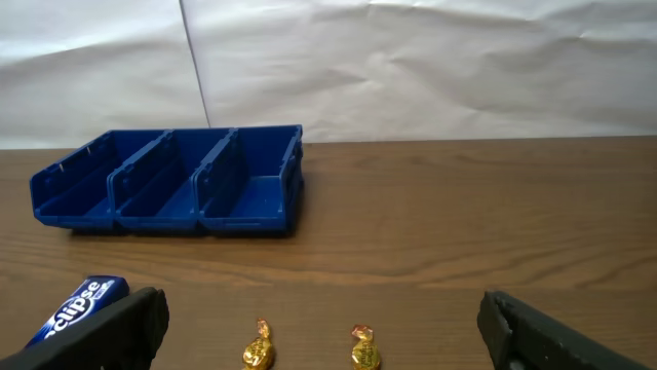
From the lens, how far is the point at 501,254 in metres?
0.348

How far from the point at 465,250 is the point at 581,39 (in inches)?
15.50

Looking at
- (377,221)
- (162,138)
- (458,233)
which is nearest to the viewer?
(458,233)

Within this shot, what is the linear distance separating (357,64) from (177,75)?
30.5 cm

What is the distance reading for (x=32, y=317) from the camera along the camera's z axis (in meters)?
0.310

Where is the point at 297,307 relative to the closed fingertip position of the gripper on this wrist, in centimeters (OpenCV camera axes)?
(-2.7, 7.8, 20.6)

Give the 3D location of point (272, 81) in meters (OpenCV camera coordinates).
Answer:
(-0.090, -0.177, 0.557)

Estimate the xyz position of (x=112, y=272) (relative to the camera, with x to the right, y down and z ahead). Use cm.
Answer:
(-22.9, 9.0, 35.6)

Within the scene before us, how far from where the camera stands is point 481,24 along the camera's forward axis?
1.618 feet

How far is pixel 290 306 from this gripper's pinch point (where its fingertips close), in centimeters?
22.3

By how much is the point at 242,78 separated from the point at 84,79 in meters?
0.294

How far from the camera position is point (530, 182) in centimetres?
46.5

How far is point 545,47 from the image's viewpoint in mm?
505

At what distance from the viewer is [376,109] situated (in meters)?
0.569

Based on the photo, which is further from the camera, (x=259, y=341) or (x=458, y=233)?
(x=458, y=233)

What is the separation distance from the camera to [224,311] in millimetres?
305

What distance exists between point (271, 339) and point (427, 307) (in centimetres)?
13.8

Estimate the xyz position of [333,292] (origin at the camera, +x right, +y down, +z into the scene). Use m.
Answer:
(0.006, 0.098, 0.318)

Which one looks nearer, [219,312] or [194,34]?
[219,312]

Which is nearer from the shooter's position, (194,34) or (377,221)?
(377,221)

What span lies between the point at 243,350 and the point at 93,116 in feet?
1.914

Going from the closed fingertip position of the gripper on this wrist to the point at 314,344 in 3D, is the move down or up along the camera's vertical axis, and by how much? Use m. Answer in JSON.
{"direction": "down", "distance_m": 0.096}

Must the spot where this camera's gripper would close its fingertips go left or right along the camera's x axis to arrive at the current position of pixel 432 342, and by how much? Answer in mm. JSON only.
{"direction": "right", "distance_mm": 85}

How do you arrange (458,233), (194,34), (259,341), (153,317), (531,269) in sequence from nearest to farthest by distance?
(153,317) → (259,341) → (531,269) → (458,233) → (194,34)

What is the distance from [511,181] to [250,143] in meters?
0.374

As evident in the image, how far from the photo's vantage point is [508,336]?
0.084m

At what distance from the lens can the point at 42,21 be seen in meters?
0.553
